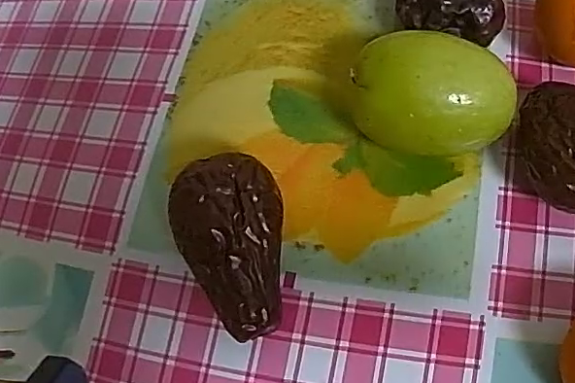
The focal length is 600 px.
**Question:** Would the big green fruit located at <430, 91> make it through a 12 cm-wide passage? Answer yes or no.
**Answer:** Yes

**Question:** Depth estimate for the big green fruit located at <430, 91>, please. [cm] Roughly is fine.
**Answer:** 17

